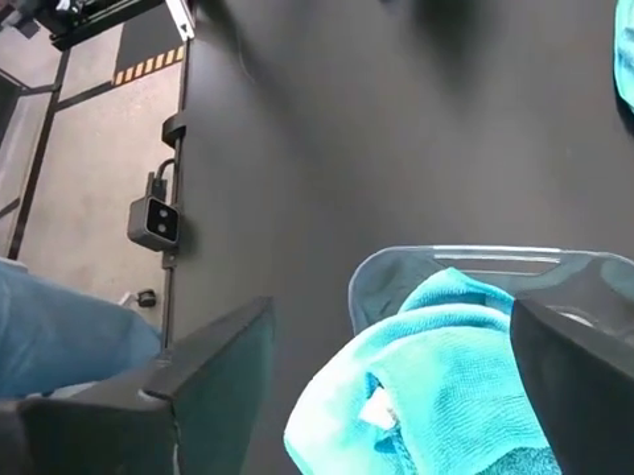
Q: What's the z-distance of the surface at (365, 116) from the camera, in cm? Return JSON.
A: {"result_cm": 44.6}
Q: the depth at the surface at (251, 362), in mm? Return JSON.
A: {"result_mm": 87}
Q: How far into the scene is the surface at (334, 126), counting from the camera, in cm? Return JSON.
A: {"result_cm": 45.9}
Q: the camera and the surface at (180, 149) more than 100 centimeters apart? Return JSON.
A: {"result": false}
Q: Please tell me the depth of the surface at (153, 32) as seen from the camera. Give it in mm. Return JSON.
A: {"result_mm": 2266}
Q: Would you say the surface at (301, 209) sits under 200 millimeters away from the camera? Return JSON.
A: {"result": false}
